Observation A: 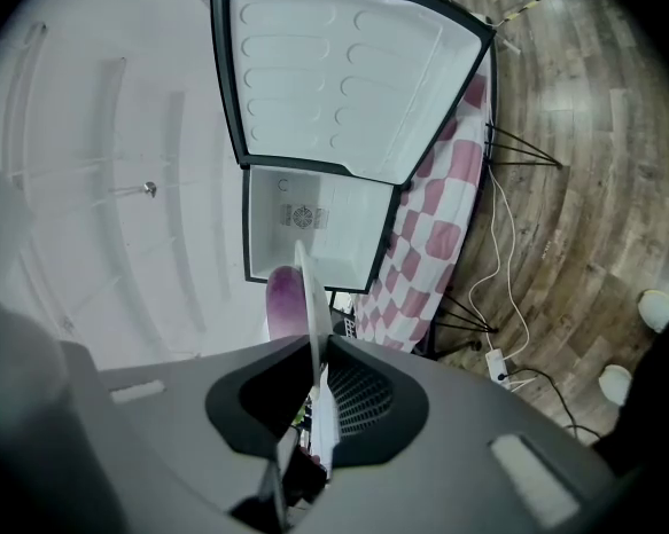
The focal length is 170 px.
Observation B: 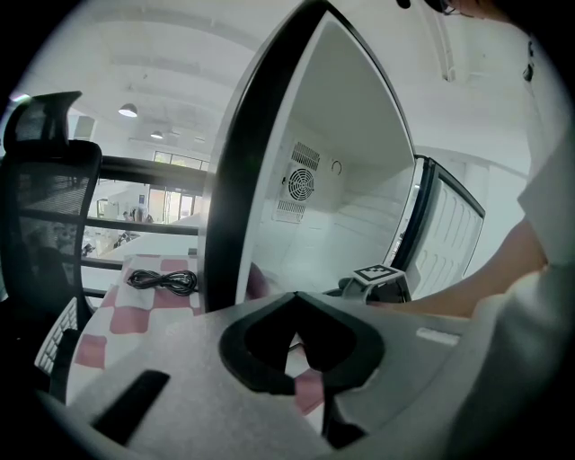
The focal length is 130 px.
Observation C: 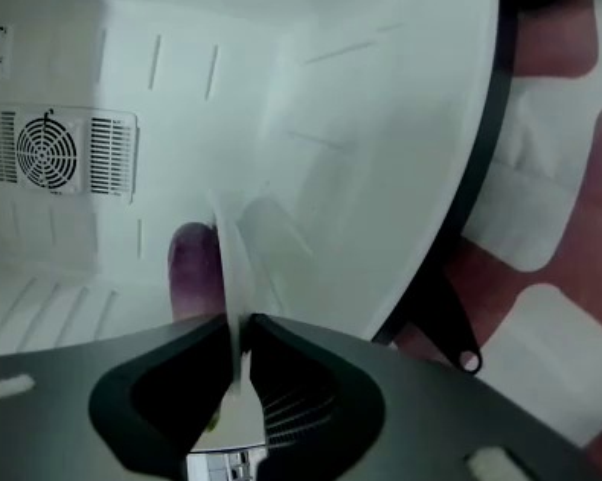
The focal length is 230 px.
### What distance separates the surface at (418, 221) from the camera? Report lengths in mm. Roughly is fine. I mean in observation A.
The camera sees the surface at (418, 221) at a depth of 431 mm.

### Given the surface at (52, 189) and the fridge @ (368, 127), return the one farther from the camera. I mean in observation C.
Of the surface at (52, 189) and the fridge @ (368, 127), the camera is farther from the surface at (52, 189).

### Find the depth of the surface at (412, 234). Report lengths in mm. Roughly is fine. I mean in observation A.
From where the picture was taken, the surface at (412, 234) is about 458 mm away.

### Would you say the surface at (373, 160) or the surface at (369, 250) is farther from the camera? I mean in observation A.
Ranking the surface at (373, 160) and the surface at (369, 250) by depth, the farther comes out as the surface at (369, 250).

